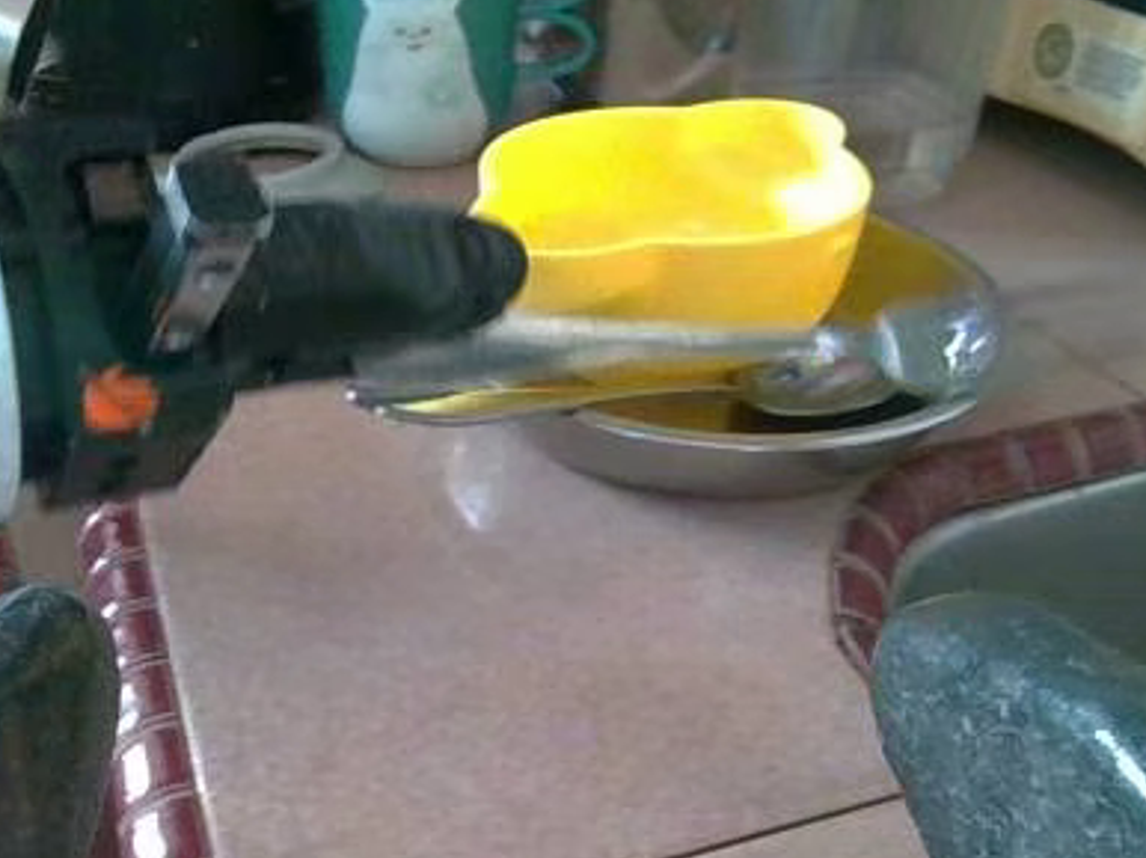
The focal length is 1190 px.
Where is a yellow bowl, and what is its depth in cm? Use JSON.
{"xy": [719, 212], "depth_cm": 36.0}
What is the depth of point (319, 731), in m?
0.25
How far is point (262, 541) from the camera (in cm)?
29.9
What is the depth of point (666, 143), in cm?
36.6
